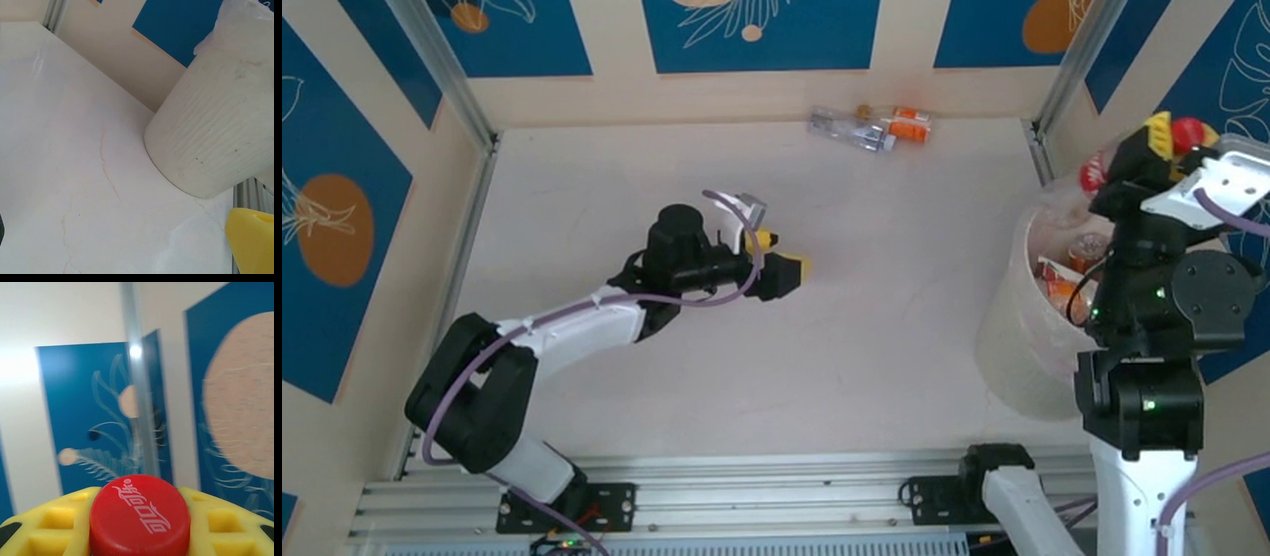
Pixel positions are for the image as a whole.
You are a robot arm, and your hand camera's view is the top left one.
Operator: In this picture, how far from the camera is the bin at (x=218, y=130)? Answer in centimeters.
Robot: 35.5 centimeters
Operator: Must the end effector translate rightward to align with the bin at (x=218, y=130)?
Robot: yep
